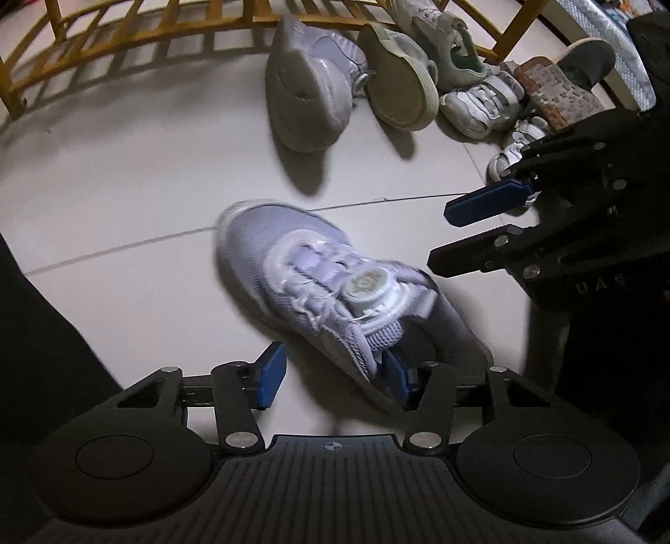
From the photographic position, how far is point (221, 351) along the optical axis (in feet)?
0.718

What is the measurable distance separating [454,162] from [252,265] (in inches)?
10.61

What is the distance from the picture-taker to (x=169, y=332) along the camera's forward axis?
0.701 ft

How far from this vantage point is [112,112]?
0.259 m

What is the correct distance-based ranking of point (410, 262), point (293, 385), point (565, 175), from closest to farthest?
point (565, 175), point (293, 385), point (410, 262)

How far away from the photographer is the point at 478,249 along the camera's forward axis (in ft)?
0.452

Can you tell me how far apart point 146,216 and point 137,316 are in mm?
88

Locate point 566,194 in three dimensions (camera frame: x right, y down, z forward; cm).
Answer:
(13.7, -4.8, 14.3)

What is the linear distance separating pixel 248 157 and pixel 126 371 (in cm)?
21.7

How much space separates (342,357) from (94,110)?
39.2cm

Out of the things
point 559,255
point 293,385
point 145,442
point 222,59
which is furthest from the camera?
point 222,59

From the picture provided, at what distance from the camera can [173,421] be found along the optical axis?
6.3cm

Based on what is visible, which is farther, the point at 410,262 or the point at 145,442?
the point at 410,262

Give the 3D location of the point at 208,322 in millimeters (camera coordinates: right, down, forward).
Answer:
(-96, 35, 223)

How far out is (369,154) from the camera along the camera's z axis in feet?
1.003

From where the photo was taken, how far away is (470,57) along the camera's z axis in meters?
0.331

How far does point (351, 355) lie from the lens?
15.7 cm

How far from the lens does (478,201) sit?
172mm

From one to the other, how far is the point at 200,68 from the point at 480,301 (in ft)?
1.377

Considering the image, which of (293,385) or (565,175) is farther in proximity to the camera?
(293,385)

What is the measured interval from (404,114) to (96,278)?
33.0 centimetres

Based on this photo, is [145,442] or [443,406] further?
[443,406]

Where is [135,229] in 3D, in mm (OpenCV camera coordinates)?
(-172, -40, 230)
